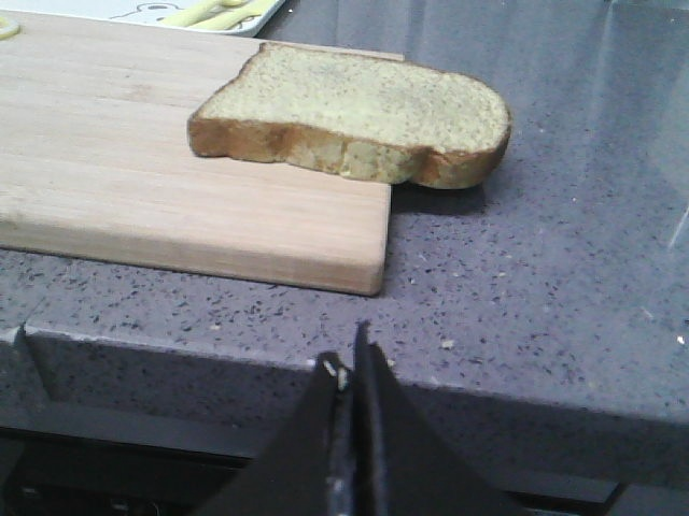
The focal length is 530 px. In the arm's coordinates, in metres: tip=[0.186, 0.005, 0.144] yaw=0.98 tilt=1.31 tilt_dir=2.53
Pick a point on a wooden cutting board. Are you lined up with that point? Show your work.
Wooden cutting board: at (163, 173)
Spot straight below the gripper: (347, 489)
Gap right in the picture ≈ -0.079 m
Gap up in the picture ≈ 0.130 m
Picture right, in the arm's axes = (cos(yaw), sin(yaw)) = (cos(0.98), sin(0.98)) = (0.557, 0.830)
Picture up, in the arm's axes = (-sin(yaw), cos(yaw)) = (-0.830, 0.557)
Move = gap right × picture right + gap up × picture up = -0.079 × (0.557, 0.830) + 0.130 × (-0.830, 0.557) = (-0.152, 0.007) m
Target = tip + move = (0.186, 0.005) + (-0.152, 0.007) = (0.034, 0.012) m
Distance to move = √((-0.152)² + 0.007²) = 0.152 m
Lined up (within 0.02 m)? 0.152 ≥ 0.02, so no
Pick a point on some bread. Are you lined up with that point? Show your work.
Bread: at (361, 123)
Spot straight below the gripper: (347, 489)
Gap right in the picture ≈ 0.007 m
Gap up in the picture ≈ 0.156 m
Picture right, in the arm's axes = (cos(yaw), sin(yaw)) = (cos(0.98), sin(0.98)) = (0.557, 0.830)
Picture up, in the arm's axes = (-sin(yaw), cos(yaw)) = (-0.830, 0.557)
Move = gap right × picture right + gap up × picture up = 0.007 × (0.557, 0.830) + 0.156 × (-0.830, 0.557) = (-0.126, 0.093) m
Target = tip + move = (0.186, 0.005) + (-0.126, 0.093) = (0.060, 0.098) m
Distance to move = √((-0.126)² + 0.093²) = 0.157 m
Lined up (within 0.02 m)? 0.157 ≥ 0.02, so no
